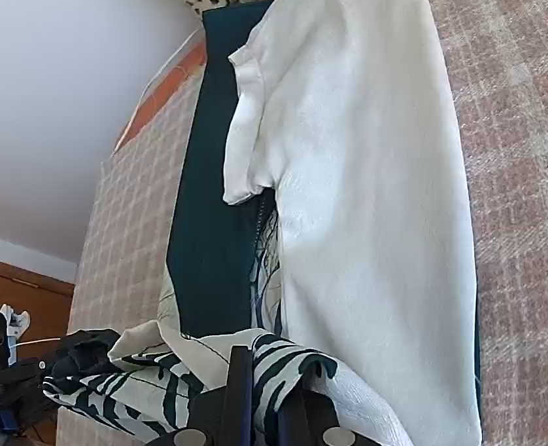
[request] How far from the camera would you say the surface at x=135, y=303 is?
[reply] Approximately 42.2 cm.
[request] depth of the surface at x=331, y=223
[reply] Approximately 20.2 cm.
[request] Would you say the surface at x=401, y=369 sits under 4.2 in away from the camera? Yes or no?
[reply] No.
